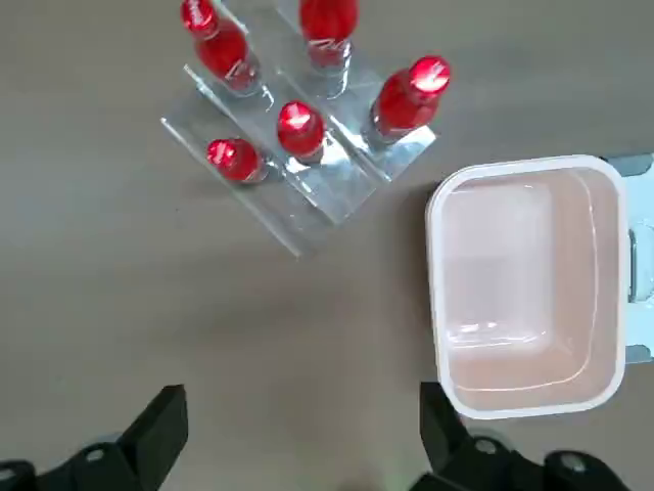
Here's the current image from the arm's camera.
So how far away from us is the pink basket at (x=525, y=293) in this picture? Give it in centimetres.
63.6 centimetres
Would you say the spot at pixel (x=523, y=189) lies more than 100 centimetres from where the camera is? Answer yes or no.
no
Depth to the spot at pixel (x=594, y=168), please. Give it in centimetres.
46.5 centimetres
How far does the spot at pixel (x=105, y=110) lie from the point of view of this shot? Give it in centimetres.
59.8 centimetres
